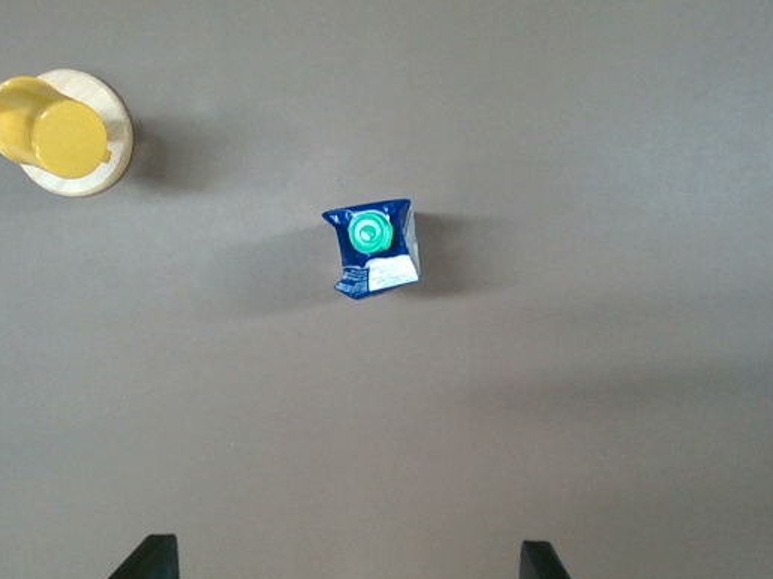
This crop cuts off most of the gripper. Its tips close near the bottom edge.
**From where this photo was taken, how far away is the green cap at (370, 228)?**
445 mm

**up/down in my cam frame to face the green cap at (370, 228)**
up

